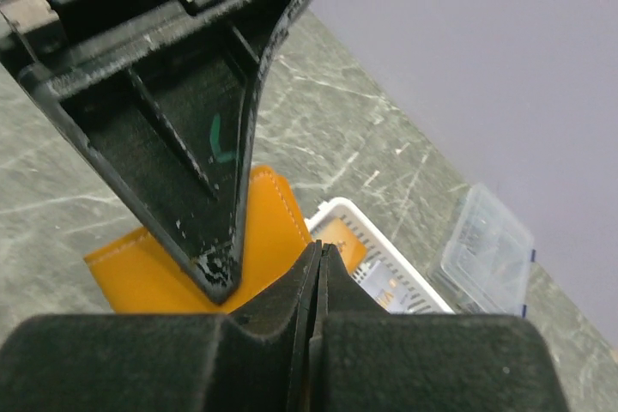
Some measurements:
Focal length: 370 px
Q1. From the point of view of a person staring straight into this camera, is the white slotted plastic basket @ (426, 302) toward their right or left? Answer in JSON.
A1. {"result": "left"}

Q2. If the left and right halves of the photo were swapped, would the part of the white slotted plastic basket @ (426, 302) end up in the left half? Answer in JSON.
A2. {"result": "yes"}

